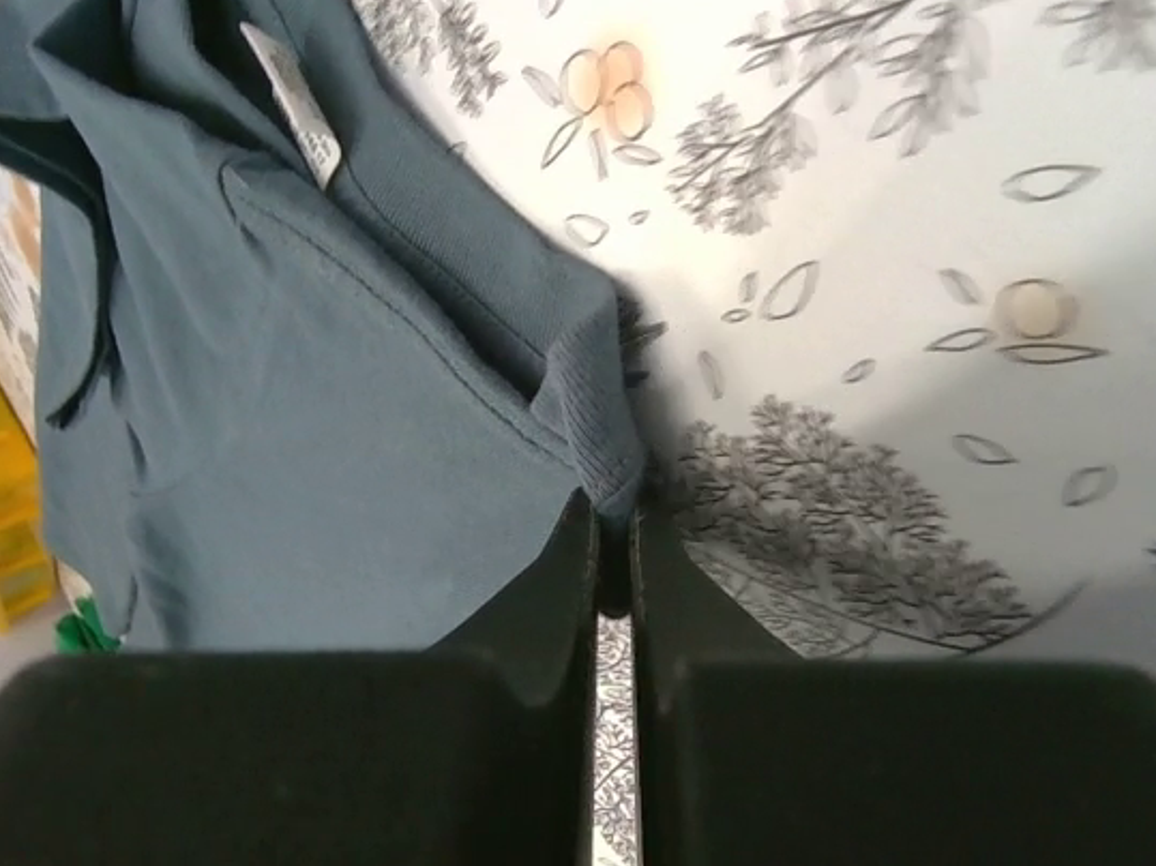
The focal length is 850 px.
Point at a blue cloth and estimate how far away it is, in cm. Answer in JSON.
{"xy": [329, 408], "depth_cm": 21.2}
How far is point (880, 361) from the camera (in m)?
0.108
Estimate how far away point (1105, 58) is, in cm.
8.0
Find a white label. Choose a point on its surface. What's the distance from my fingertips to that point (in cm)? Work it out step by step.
Where the fingertips would meet: at (619, 506), depth ≈ 14.9 cm
White label: at (318, 142), depth ≈ 17.0 cm
Ahead = object depth - fingertip depth = 17.0 - 14.9 = 2.1 cm
Right of the fingertips ≈ -6.1 cm
Down from the fingertips ≈ -7.1 cm
Distance = √(ahead² + right² + down²) = √(2.1² + (-6.1)² + (-7.1)²) = 9.6 cm
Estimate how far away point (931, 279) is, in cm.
10.0
